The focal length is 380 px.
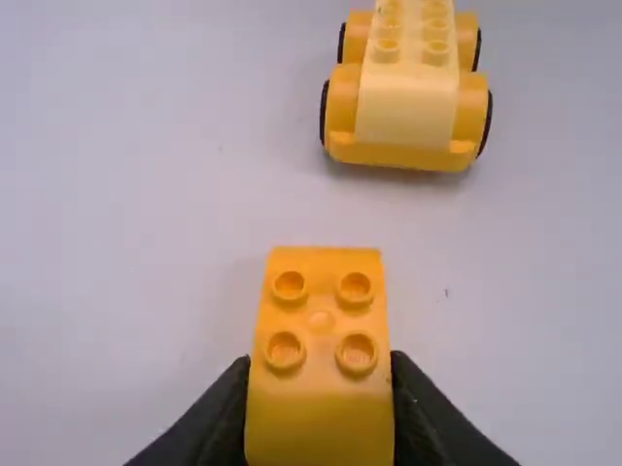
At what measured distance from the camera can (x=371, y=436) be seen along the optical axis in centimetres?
8.1

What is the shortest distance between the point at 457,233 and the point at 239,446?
0.312 feet

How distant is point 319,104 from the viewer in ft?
0.586

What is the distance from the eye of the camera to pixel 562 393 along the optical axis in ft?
0.328

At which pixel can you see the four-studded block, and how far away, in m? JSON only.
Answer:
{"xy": [321, 321], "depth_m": 0.091}

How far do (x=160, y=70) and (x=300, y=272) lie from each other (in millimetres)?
164

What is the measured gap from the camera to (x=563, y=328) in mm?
111

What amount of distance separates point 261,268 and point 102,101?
0.132 metres

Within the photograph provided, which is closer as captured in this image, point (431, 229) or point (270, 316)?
point (270, 316)

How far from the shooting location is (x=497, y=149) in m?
0.156

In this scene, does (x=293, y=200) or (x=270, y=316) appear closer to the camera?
(x=270, y=316)

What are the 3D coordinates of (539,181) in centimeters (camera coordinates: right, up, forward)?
(8.5, 2.2, 14.5)

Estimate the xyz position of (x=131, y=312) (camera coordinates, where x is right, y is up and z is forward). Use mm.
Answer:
(-59, -24, 118)

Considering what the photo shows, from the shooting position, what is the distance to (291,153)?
6.25 inches

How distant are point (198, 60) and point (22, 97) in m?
0.090

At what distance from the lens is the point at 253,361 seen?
3.35 inches

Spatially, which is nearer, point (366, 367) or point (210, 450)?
point (210, 450)

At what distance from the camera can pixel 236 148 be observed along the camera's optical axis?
0.533 feet
